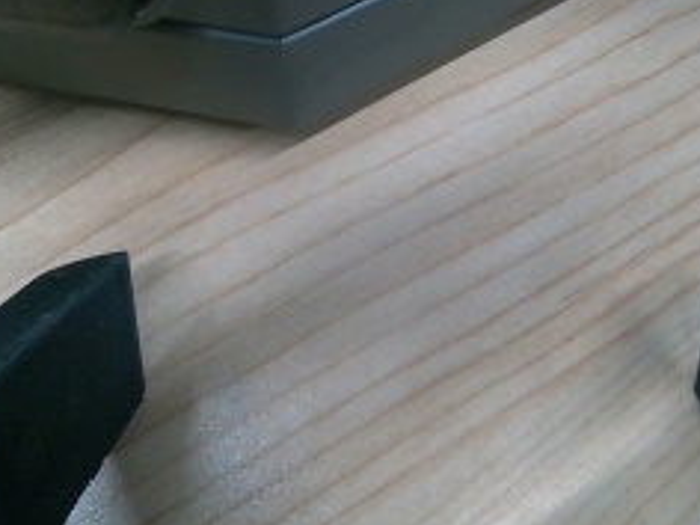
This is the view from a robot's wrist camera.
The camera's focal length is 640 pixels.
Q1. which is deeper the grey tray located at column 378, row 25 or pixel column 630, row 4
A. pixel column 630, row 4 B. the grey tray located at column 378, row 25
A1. A.

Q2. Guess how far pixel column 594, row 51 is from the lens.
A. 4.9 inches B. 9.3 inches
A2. A.

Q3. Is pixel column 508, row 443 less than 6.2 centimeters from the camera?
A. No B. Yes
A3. A.

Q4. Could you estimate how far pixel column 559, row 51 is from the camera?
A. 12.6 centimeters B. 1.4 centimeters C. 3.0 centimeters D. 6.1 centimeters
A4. A.

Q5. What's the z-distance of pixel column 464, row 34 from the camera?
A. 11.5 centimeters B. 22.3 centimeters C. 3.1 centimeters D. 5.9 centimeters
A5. A.

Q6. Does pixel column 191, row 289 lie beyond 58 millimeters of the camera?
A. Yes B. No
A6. A.

